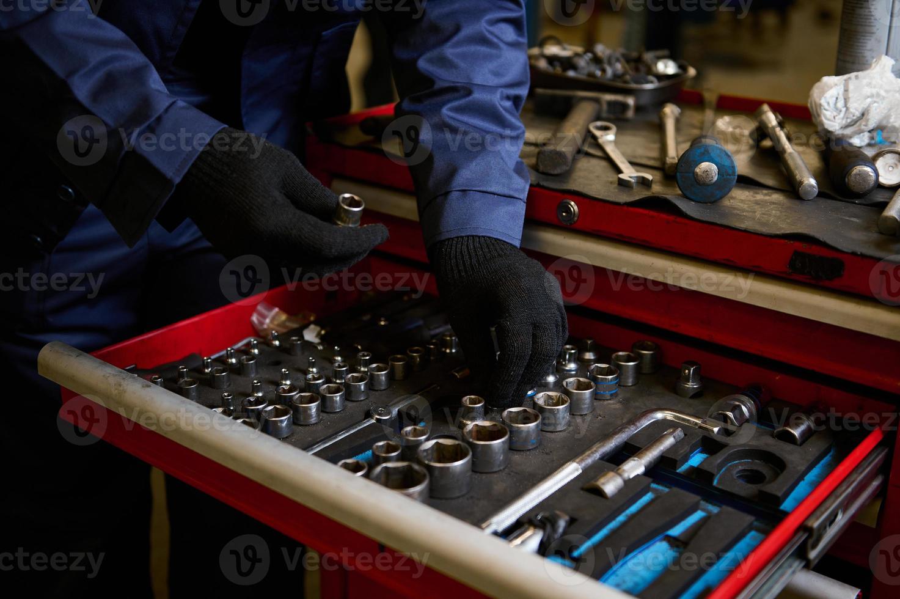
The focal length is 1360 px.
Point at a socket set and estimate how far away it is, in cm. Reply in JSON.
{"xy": [534, 446], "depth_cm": 106.7}
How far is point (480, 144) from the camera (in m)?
1.235
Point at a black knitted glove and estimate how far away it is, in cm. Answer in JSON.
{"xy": [267, 207], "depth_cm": 106.4}
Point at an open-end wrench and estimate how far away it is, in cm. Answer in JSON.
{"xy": [616, 156], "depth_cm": 129.3}
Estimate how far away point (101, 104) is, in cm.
109.6
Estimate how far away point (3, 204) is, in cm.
127.4
